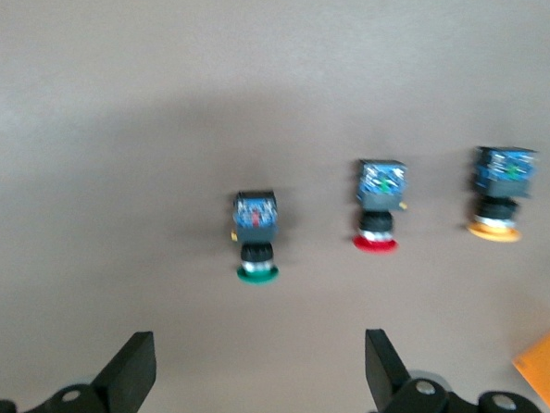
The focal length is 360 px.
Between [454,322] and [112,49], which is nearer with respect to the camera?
[112,49]

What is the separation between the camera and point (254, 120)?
11.86 inches

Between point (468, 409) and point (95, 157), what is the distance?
1.040ft

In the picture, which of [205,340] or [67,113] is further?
[205,340]

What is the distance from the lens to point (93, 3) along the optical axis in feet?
0.90

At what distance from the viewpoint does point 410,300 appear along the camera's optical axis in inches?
14.04

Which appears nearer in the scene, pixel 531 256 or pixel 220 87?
pixel 220 87

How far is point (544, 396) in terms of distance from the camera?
33.5 centimetres

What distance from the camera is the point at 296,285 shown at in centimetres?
35.3

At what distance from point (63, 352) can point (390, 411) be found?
40.1 cm

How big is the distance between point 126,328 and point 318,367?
0.21m

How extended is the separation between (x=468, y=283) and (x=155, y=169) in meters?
0.32

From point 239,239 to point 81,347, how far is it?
22.5 cm

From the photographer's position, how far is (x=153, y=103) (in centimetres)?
29.8

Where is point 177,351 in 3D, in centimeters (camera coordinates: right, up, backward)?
(-10.3, -15.4, -38.1)

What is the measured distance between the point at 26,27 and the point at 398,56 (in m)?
0.29

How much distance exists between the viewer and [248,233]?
0.30 meters

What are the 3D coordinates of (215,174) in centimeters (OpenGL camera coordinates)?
(-5.2, 2.8, -31.7)

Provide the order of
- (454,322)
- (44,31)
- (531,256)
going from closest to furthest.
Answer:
(44,31)
(531,256)
(454,322)

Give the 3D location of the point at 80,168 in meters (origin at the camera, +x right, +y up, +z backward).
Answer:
(-0.172, 0.033, -0.318)

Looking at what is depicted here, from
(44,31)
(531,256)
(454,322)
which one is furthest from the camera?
(454,322)

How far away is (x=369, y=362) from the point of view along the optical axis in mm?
143

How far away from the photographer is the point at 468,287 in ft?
1.15
